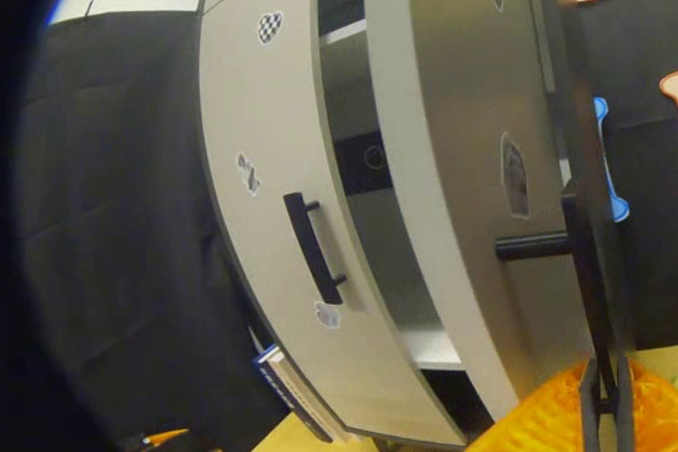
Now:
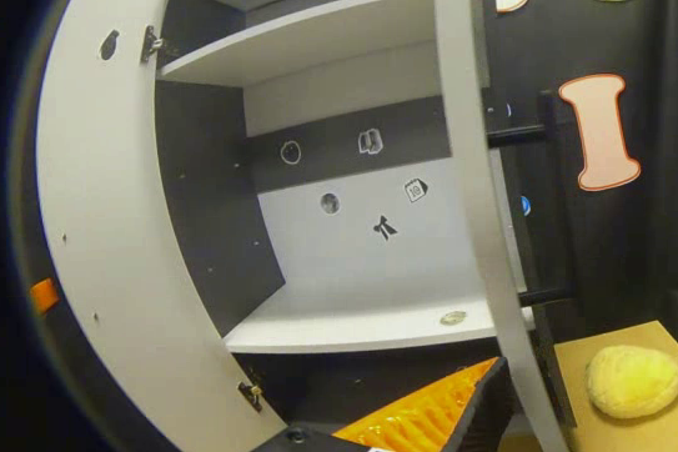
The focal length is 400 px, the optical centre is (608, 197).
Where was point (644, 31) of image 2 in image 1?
out of view
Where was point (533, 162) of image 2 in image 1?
[629, 163]
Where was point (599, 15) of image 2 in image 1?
out of view
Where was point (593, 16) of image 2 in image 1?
out of view
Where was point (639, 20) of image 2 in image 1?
out of view
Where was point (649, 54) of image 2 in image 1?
out of view
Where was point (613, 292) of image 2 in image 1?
out of view
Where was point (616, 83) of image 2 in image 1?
out of view
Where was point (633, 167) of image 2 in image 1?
out of view
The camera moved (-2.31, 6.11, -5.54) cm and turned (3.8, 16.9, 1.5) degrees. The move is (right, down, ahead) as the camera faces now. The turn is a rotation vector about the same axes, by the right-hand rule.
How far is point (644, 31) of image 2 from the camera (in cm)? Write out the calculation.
Match in image 1: out of view, so can't triangulate
Estimated depth ≈ 90.3 cm
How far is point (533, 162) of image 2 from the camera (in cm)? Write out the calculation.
Match in image 1: (629, 163)
Lens distortion: small
Corrected for the turn = (629, 163) rotated by (-3.8, -16.9, -1.5) degrees = (509, 190)
Disparity in y = 190 - 162 = 28 px
Pixels from centre = 190 - 197 = -7 px
Depth = (focal length * move down - pixels from centre * move ahead) / disparity = (400 * 6.11 - (-7) * (-5.54)) / 28 = (2444 - 38.78) / 28 = 2405.22 / 28 = 85.9 cm
